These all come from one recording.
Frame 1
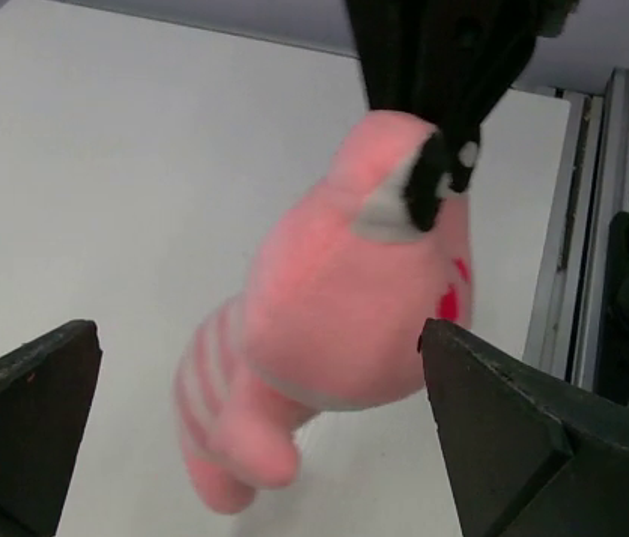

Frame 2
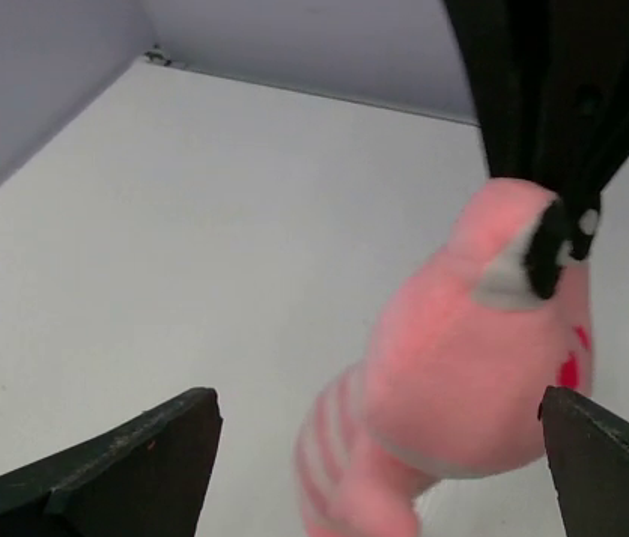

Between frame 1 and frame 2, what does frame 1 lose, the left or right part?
Left.

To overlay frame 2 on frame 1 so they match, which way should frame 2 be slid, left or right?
Left.

